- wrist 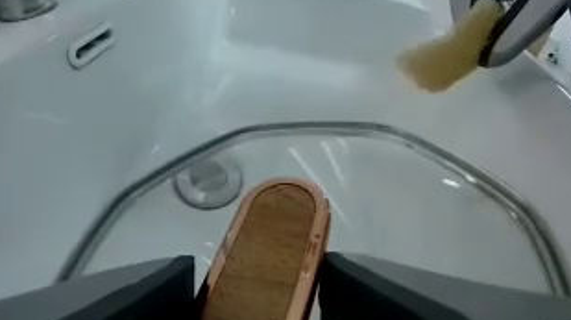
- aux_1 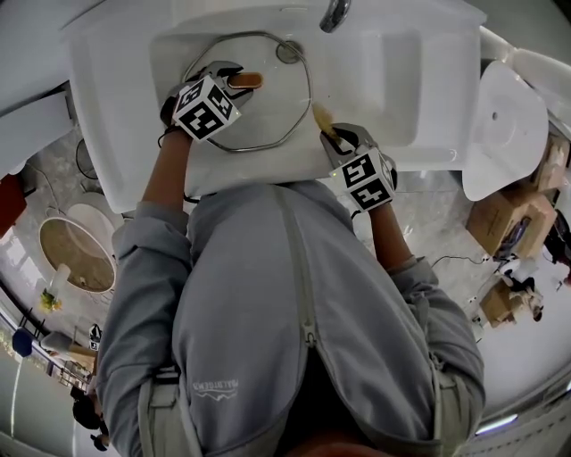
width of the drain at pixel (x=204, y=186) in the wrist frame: 65 mm
